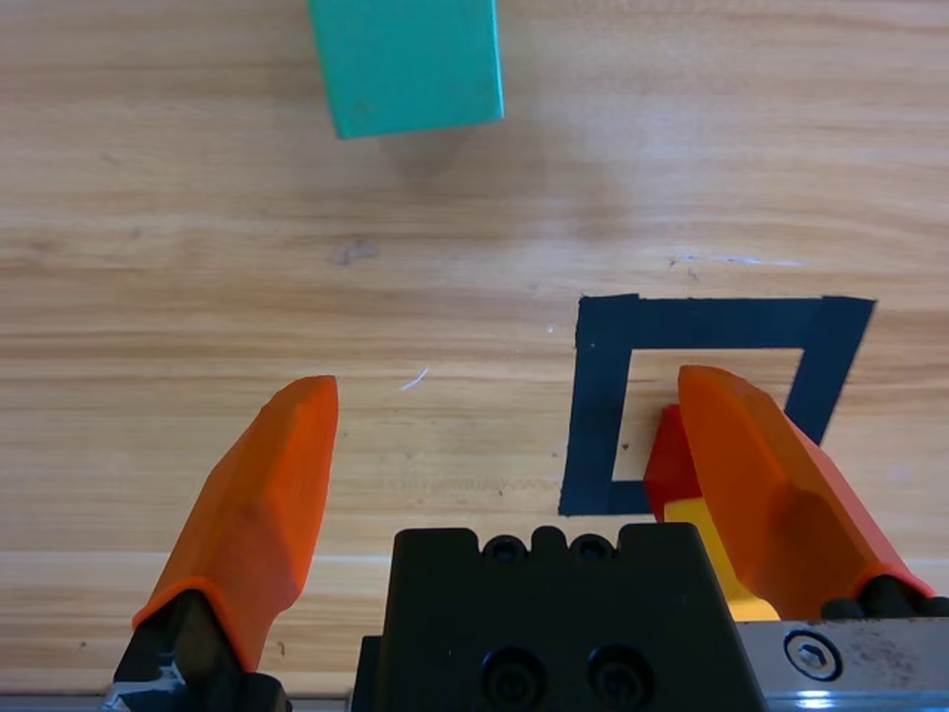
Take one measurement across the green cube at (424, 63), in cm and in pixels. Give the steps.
True size ≈ 4.0 cm
Edge pixels: (321, 70), (500, 58)
Apparent size = √((500 − 321)² + (70 − 58)²) = 179 px
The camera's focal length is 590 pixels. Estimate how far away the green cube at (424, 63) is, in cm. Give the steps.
Distance from the camera = focal length × true size / apparent size = 590 × 4.0 / 179 = 13.2 cm
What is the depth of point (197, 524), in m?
0.092
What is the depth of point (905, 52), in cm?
16.2
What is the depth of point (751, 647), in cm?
6.9
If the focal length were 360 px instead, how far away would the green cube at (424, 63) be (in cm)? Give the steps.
Distance from the camera = focal length × true size / apparent size = 360 × 4.0 / 179 = 8.0 cm
